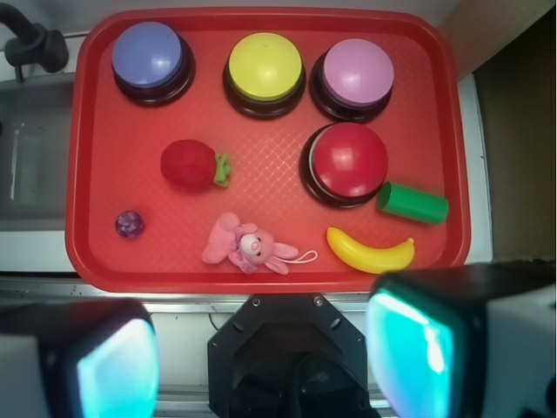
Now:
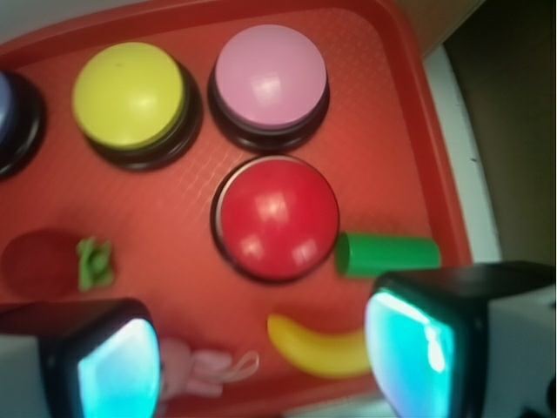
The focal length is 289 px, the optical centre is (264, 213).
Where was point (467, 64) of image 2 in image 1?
[487, 90]
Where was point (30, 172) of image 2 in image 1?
[180, 104]
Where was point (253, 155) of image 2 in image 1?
[333, 122]
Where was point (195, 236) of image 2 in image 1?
[287, 167]
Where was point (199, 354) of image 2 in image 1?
[278, 244]
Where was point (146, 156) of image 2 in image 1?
[268, 108]
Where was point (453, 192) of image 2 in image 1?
[463, 170]
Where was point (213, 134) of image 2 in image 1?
[309, 104]
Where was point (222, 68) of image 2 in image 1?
[328, 60]
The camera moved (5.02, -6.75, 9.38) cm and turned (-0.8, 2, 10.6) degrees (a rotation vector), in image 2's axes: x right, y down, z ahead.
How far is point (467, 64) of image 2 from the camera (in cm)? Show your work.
In image 1: (487, 90)
Lens distortion: too large to triangulate
Estimated depth ≈ 20.8 cm
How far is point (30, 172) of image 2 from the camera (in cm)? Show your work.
In image 1: (180, 104)
Lens distortion: too large to triangulate
Estimated depth ≈ 19.0 cm
